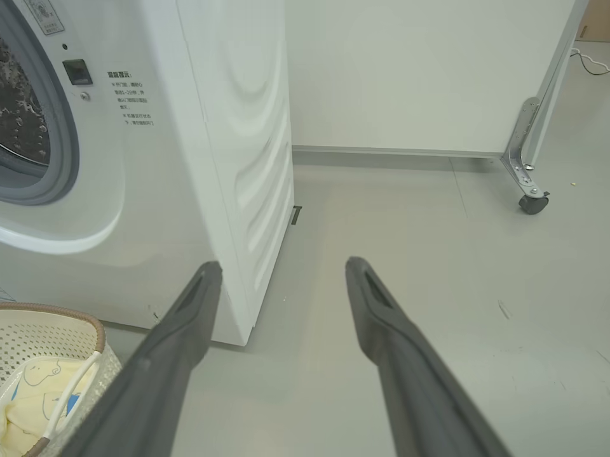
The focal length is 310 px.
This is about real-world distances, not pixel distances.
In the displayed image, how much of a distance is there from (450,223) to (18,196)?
868 mm

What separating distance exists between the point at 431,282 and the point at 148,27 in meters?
0.649

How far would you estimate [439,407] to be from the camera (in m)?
0.063

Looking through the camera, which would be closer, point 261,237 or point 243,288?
point 243,288

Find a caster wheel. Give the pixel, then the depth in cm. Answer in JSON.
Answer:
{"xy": [532, 204], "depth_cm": 80.7}

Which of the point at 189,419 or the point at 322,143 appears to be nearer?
the point at 189,419

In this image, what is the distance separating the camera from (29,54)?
264 mm

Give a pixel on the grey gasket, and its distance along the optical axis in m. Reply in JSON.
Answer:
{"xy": [62, 152], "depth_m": 0.336}

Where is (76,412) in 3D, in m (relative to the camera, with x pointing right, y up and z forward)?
(-0.286, -0.233, 0.367)

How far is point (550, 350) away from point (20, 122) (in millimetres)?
963

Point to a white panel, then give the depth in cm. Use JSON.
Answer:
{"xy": [419, 69], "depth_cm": 79.3}

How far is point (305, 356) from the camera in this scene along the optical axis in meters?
0.557

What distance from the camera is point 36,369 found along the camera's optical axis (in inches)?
19.41

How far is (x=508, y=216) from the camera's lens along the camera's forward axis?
0.821 meters

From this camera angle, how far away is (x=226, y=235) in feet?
1.336

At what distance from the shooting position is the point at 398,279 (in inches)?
26.78

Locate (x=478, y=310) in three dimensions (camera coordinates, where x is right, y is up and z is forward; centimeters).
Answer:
(33.8, -15.9, 62.4)

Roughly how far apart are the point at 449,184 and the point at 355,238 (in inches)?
14.33

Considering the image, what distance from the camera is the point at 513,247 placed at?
0.745m

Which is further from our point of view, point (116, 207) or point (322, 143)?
point (322, 143)
